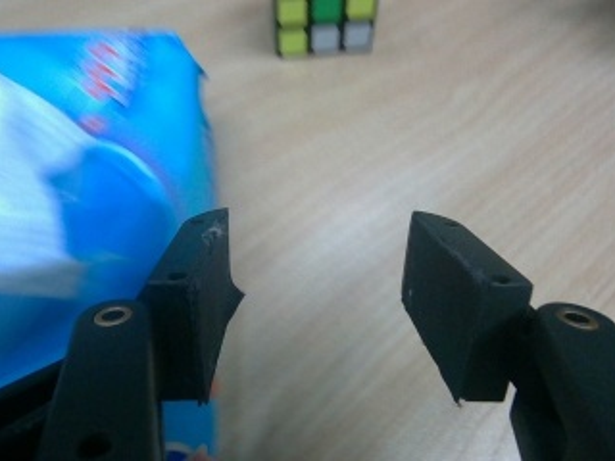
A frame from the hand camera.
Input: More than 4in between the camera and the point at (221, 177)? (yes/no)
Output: yes
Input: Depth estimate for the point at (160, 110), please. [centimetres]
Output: 14.0cm, roughly.
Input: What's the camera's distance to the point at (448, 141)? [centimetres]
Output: Around 22.1cm.
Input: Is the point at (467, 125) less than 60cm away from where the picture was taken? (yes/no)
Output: yes
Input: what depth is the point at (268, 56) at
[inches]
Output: About 10.4in from the camera.
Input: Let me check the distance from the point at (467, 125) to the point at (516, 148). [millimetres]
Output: About 27mm.
